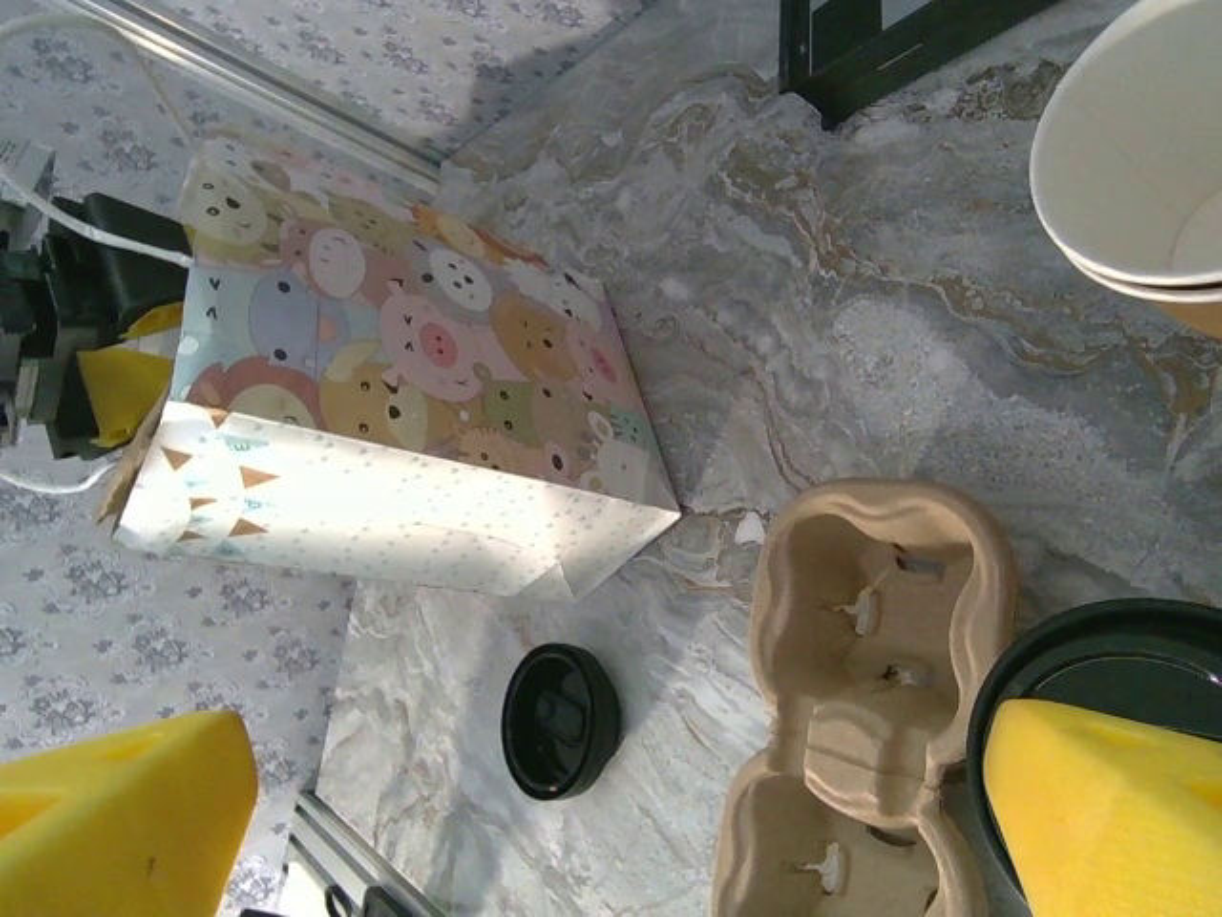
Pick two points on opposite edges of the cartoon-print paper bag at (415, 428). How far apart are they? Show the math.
Physical size ≈ 21.5 cm
Opposite edges: (385, 578), (457, 220)
Apparent size = √((457 − 385)² + (578 − 220)²) = 365 px
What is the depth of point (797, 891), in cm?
31.2
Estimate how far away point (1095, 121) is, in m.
0.216
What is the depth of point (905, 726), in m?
0.273
